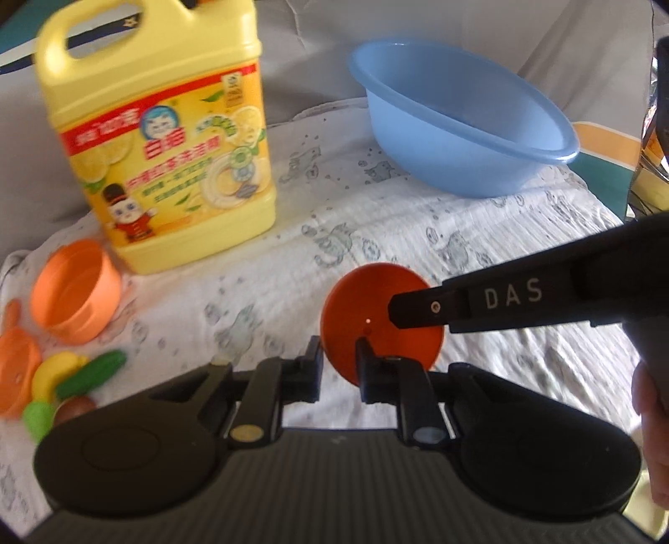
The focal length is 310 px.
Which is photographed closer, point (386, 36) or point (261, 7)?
point (261, 7)

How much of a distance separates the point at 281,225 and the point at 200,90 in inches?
5.48

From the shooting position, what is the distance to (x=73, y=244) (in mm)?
210

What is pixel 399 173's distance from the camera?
1.050ft

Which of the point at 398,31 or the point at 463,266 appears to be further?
the point at 398,31

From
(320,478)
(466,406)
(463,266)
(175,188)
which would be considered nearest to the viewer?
(320,478)

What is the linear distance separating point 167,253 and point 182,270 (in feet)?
0.066

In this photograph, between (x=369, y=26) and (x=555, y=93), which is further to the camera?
(x=555, y=93)

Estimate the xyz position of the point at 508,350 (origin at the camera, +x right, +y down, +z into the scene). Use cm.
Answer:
(12.8, 6.1, 20.2)

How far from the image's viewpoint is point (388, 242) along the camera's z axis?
26.0 centimetres

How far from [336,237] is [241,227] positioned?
0.080 m

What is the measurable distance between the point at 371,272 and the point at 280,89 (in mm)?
281

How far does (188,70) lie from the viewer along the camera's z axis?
139 mm

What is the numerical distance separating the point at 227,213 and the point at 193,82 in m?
0.106

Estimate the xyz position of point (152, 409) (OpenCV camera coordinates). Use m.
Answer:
(-0.046, 0.035, 0.062)

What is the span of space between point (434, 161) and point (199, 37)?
22.6 cm

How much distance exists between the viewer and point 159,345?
0.643ft

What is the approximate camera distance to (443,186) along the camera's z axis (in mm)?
298

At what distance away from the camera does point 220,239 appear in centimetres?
23.9

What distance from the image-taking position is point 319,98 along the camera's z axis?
341 mm

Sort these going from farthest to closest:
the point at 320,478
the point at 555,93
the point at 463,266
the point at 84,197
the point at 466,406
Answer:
the point at 555,93
the point at 84,197
the point at 463,266
the point at 466,406
the point at 320,478

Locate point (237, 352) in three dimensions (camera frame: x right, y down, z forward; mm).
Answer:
(-68, 56, 198)

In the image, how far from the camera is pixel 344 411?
0.581 feet
